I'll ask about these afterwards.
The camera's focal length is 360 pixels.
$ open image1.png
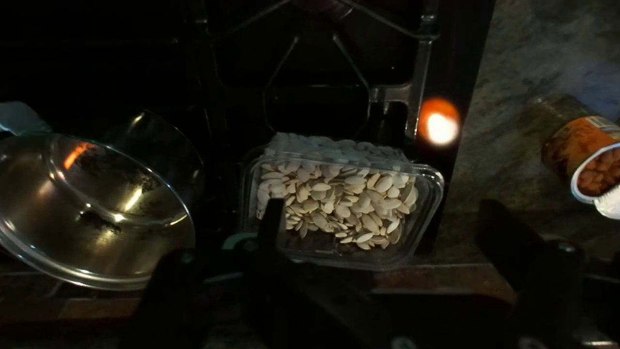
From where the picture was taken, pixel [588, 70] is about 15.4 inches away.
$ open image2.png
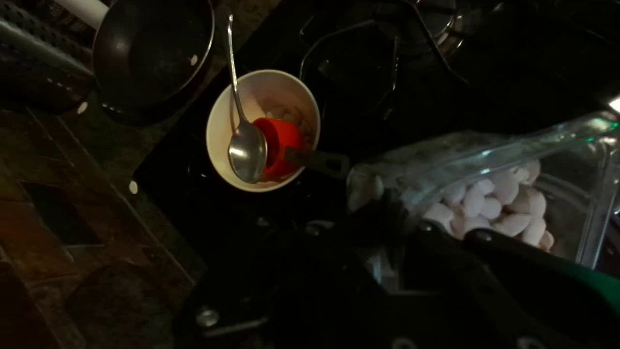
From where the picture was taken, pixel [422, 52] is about 15.6 inches away.
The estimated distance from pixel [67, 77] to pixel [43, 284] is 14.8 inches.
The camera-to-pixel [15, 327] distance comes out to 9.8 inches.
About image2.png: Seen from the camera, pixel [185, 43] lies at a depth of 20.7 inches.
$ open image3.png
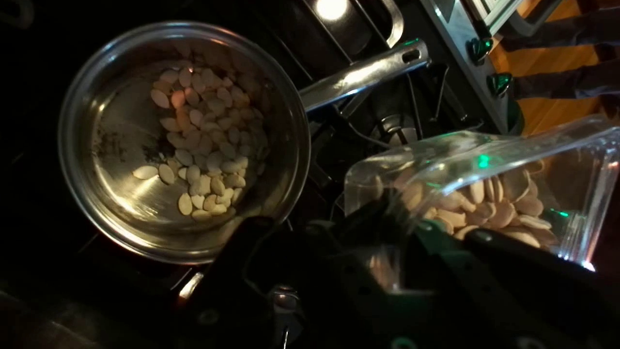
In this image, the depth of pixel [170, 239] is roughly 13.2 inches.
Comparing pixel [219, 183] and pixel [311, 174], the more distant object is pixel [311, 174].
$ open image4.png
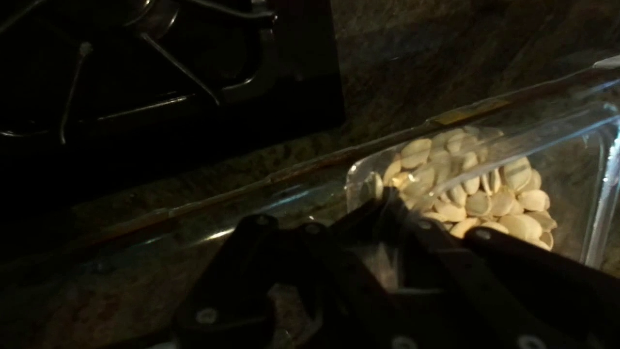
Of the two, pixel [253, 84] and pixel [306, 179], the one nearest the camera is pixel [306, 179].
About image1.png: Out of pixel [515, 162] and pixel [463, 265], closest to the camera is pixel [515, 162].
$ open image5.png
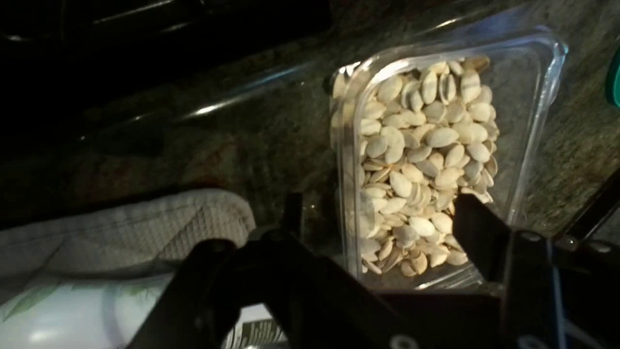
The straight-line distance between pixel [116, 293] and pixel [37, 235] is 2.0 inches.
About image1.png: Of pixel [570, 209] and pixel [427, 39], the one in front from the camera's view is pixel [427, 39].
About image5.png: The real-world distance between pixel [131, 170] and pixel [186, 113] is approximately 1.8 inches.
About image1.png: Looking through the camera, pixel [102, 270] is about 14.4 inches away.
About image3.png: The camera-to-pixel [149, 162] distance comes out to 13.4 inches.
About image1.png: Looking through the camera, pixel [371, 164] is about 12.3 inches away.
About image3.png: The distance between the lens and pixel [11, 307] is 13.9 inches.
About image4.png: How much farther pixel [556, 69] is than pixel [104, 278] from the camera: 12.9 inches.
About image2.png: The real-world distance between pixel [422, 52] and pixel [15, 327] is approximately 17.2 inches.
